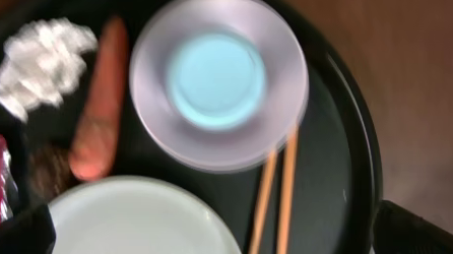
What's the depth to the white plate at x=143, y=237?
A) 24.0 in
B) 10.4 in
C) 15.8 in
B
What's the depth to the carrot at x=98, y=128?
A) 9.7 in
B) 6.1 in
A
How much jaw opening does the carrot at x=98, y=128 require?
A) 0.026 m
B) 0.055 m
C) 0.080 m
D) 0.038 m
A
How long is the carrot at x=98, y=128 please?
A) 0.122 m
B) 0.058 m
A
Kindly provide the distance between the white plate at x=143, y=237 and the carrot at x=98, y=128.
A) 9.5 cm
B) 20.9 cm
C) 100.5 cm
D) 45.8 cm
A
